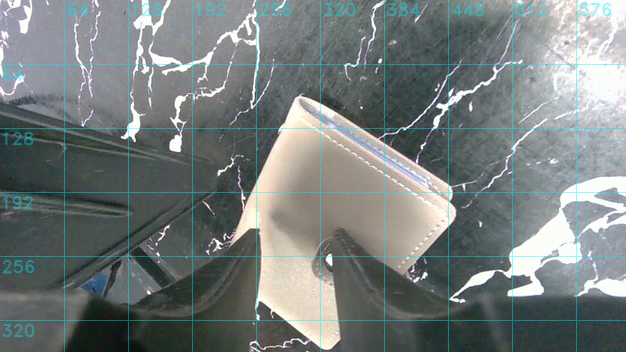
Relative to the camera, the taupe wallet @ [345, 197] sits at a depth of 13 centimetres.
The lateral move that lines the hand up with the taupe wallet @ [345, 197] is 2 centimetres right.
